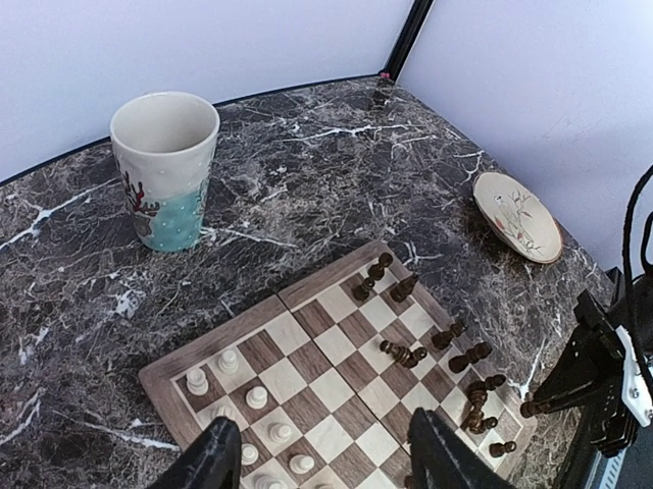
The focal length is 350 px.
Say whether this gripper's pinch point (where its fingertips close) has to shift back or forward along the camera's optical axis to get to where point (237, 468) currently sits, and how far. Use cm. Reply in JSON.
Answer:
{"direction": "back", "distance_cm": 2.0}

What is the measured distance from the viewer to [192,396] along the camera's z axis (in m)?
0.243

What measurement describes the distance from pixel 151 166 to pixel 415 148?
47.6 centimetres

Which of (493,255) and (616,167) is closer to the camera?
(493,255)

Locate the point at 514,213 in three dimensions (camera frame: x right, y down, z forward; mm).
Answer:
(345, -57, 547)

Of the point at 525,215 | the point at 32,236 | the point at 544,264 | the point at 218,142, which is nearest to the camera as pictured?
the point at 32,236

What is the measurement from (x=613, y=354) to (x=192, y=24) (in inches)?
23.38

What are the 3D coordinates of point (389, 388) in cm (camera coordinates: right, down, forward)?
(6.3, 12.7, 29.0)

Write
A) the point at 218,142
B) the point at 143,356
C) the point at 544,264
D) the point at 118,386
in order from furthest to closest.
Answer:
the point at 544,264 > the point at 218,142 > the point at 143,356 > the point at 118,386

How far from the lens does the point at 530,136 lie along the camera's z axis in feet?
2.127

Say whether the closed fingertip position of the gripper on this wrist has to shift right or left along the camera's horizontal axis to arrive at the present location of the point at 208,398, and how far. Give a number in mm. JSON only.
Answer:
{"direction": "left", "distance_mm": 87}

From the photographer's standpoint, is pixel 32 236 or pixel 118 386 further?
pixel 32 236

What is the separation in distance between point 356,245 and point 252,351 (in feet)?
0.624

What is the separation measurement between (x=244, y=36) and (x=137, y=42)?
6.95 inches

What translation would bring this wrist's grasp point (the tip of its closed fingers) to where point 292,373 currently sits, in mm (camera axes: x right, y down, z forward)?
(-24, 51, 184)

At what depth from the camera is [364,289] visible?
0.326m

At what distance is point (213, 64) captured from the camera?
0.479m

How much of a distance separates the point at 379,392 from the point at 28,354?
32.3 cm

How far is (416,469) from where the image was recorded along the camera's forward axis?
70 mm

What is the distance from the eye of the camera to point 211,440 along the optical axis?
0.243 ft

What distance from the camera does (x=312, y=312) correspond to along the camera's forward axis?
1.039 ft

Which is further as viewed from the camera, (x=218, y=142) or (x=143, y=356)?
(x=218, y=142)

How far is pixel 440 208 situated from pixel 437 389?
0.289m

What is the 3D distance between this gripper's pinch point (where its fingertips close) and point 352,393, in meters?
0.201

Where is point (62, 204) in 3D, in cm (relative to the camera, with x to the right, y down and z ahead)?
(-29.7, -4.9, 33.2)

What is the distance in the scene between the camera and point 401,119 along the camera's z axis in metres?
0.640

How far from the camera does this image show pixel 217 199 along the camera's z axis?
1.308 ft
